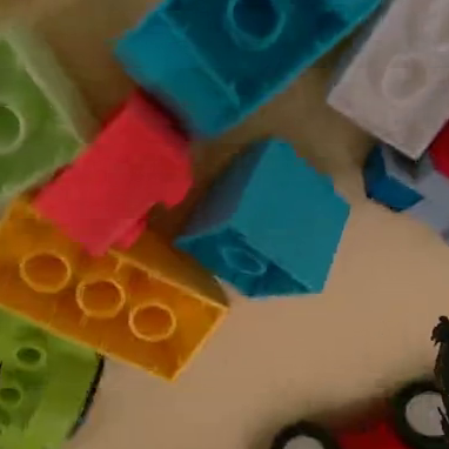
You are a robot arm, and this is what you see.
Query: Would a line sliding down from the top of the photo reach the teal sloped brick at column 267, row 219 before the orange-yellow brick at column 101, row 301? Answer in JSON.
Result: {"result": "yes"}
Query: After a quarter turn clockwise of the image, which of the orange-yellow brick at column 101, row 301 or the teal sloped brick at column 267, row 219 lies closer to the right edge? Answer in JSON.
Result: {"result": "the teal sloped brick"}
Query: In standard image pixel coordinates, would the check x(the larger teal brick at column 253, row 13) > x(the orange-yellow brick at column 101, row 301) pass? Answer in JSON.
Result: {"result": "yes"}
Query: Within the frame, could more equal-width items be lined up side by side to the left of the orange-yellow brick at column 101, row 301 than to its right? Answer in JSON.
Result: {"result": "no"}
